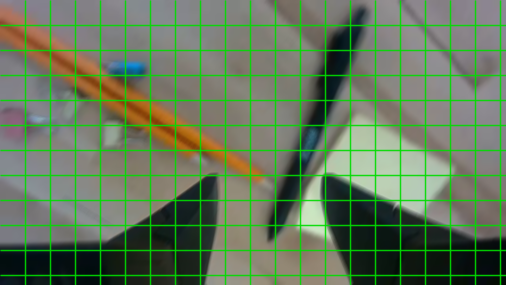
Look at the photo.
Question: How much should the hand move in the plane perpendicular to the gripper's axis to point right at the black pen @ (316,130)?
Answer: 2.7 cm right, then 1.0 cm up

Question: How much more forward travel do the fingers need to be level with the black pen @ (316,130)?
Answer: ~4.8 cm

